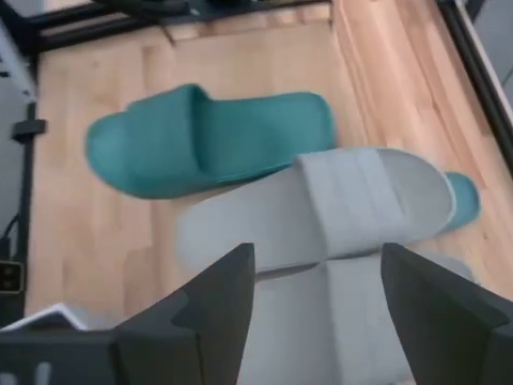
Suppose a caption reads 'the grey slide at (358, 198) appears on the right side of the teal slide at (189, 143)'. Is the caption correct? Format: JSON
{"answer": "yes"}
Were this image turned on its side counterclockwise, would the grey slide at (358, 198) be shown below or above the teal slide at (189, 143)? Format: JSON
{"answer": "above"}
